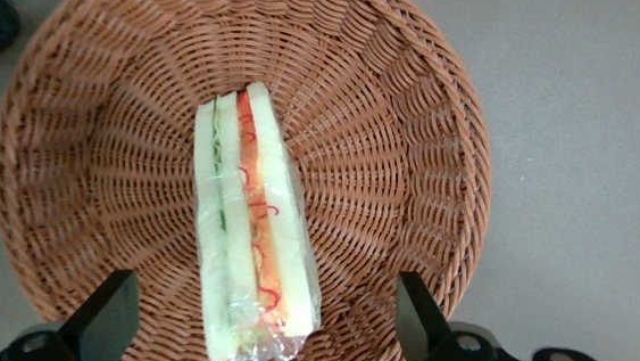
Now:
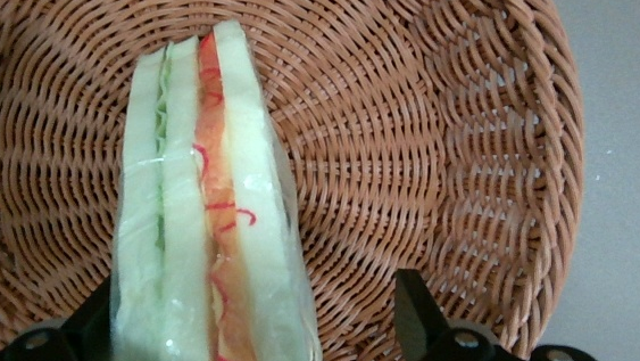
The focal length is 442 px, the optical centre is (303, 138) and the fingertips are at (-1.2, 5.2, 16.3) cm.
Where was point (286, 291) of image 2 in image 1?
[297, 252]
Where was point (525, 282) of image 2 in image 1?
[455, 250]
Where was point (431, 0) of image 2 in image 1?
[391, 63]
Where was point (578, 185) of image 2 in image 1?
[487, 185]
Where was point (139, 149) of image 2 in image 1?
[204, 169]
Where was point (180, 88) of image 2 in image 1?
[227, 128]
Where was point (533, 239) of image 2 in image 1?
[460, 221]
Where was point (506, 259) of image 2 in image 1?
[446, 235]
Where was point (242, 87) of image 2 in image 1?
[268, 128]
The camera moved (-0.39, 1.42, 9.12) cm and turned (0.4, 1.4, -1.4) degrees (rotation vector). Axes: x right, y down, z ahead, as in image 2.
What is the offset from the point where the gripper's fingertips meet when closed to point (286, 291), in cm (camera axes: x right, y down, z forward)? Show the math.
Match in image 1: (297, 252)
Lens distortion: small
With the camera's turn undone = (297, 252) rotated by (-0.4, -1.4, 1.4) degrees = (283, 255)
Parallax in y = 255 - 291 = -36 px
Pixels from centre = 255 - 138 = 117 px
Depth = (focal length * move down - pixels from centre * move ahead) / parallax = (442 * 1.42 - 117 * 9.12) / (-36) = (627.64 - 1067.04) / (-36) = -439.4 / (-36) = 12.2 cm
Right of the camera = (x - centre x) * depth / focal length = (286 - 303) * 12.2 / 442 = -0.5 cm
Down from the camera = (y - centre y) * depth / focal length = (291 - 138) * 12.2 / 442 = 4.2 cm
From the fingertips = (right, down, depth) - fingertips = (-0.5, 4.2, 12.2) - (-1.2, 5.2, 16.3) = (0.7, -1.0, -4.1) cm
Would the fingertips close on that exact spot? maybe
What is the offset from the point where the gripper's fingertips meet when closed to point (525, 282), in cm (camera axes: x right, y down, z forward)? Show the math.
Match in image 1: (455, 250)
Lens distortion: small
With the camera's turn undone = (455, 250) rotated by (-0.4, -1.4, 1.4) degrees = (440, 256)
Parallax in x = 440 - 525 = -85 px
Pixels from centre = 440 - 303 = 137 px
Depth = (focal length * move right - pixels from centre * move ahead) / parallax = (442 * (-0.39) - 137 * 9.12) / (-85) = (-172.38 - 1249.44) / (-85) = -1421.82 / (-85) = 16.7 cm
Right of the camera = (x - centre x) * depth / focal length = (525 - 303) * 16.7 / 442 = 8.4 cm
Down from the camera = (y - centre y) * depth / focal length = (282 - 138) * 16.7 / 442 = 5.4 cm
From the fingertips = (right, down, depth) - fingertips = (8.4, 5.4, 16.7) - (-1.2, 5.2, 16.3) = (9.6, 0.2, 0.4) cm
Would the fingertips close on that exact spot? no
